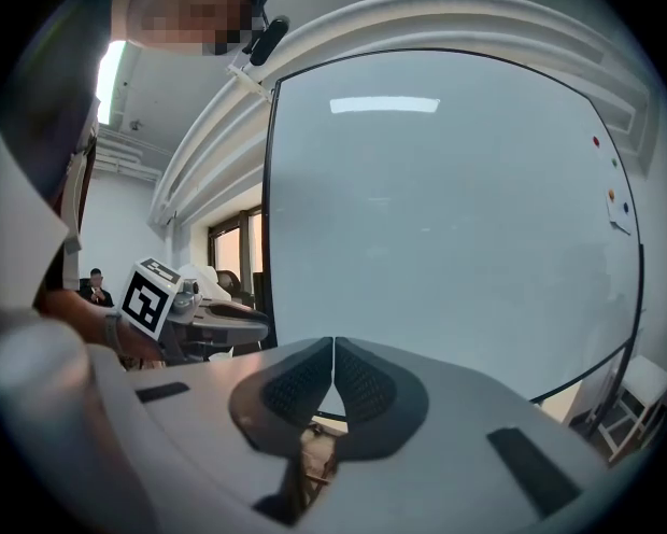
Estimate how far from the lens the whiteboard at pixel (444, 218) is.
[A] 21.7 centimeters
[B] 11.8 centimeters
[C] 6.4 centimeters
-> A
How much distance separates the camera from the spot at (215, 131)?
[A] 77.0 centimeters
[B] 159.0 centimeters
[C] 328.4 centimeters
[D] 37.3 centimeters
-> A
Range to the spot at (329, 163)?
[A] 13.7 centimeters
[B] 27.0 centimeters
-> B
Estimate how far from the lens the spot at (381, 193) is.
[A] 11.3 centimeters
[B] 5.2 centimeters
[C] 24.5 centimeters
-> C
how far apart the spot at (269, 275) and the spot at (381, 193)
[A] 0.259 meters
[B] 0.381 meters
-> A
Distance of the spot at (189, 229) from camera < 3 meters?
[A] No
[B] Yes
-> B
